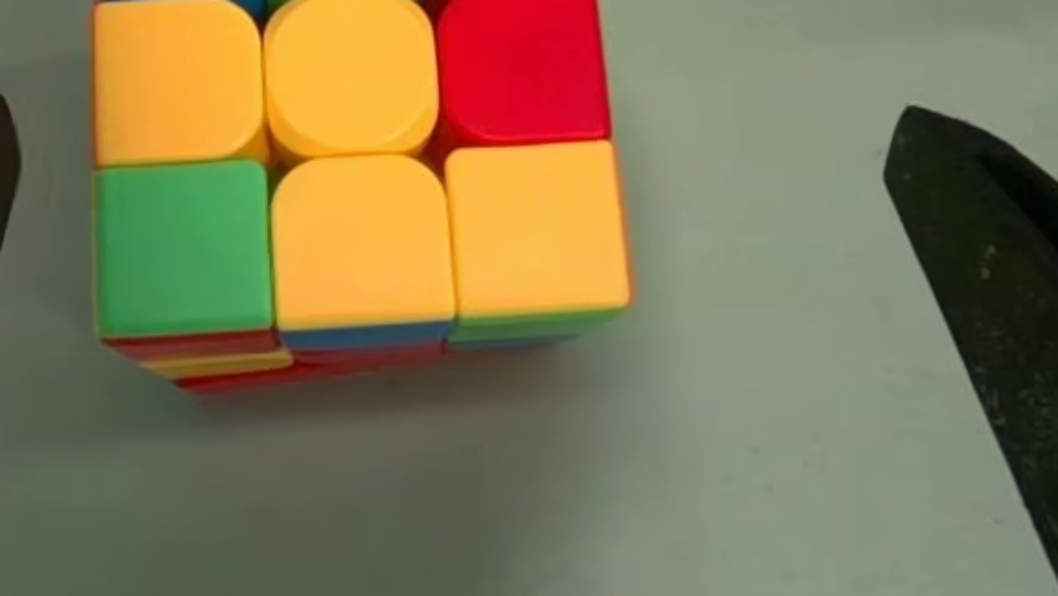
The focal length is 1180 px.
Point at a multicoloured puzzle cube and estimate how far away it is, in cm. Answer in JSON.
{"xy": [354, 101], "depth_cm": 12.5}
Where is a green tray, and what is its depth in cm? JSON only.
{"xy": [802, 338], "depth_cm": 17.5}
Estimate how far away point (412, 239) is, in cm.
12.2
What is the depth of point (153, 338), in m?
0.12
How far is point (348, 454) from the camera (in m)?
0.17
